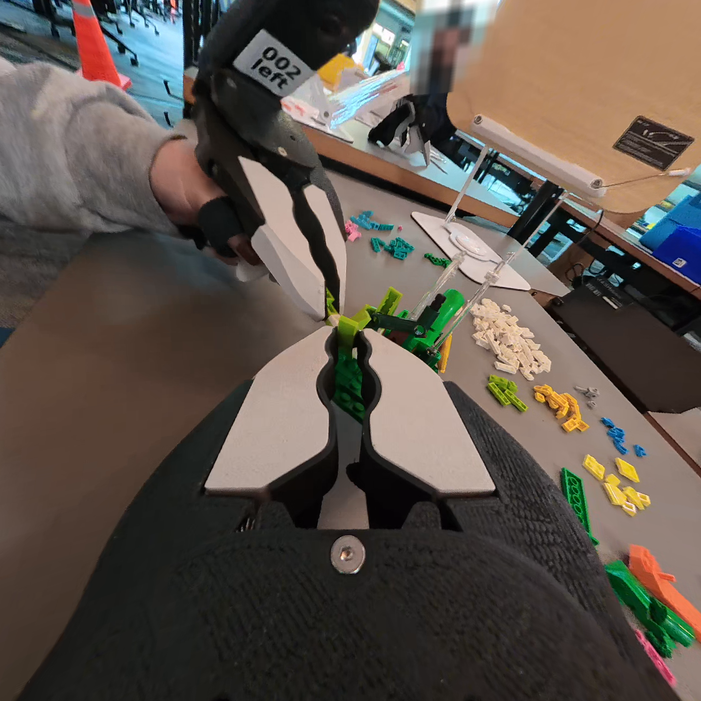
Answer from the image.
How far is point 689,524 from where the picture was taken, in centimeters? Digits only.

25.3

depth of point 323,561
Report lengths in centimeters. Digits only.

4.9

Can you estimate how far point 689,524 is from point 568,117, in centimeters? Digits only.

49.6

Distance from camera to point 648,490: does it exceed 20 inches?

No

